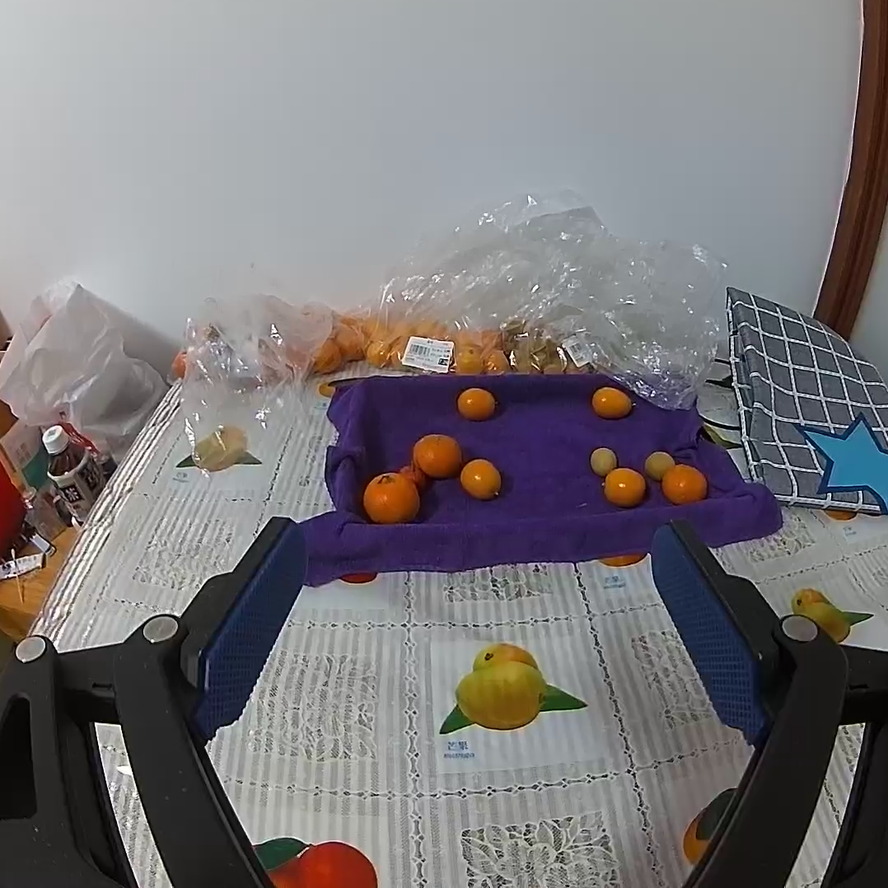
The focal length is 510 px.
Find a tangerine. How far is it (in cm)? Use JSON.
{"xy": [389, 495], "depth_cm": 36.7}
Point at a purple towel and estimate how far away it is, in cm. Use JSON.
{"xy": [558, 495], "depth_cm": 41.7}
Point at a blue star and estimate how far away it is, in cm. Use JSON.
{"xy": [856, 458], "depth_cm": 42.8}
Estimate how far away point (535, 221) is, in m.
0.60
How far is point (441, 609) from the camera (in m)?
0.32
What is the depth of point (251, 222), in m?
0.58
